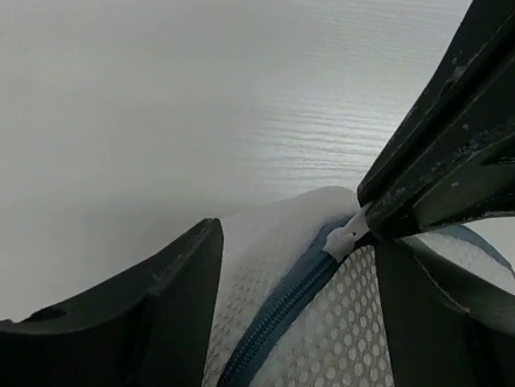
- How far do I shift left or right to line up with the blue zipper at 266,347 in m? A rough figure will do.
- 0.01 m left
- Do you need to move left to be aligned with the laundry bag at 334,382?
(A) Yes
(B) No
- (B)
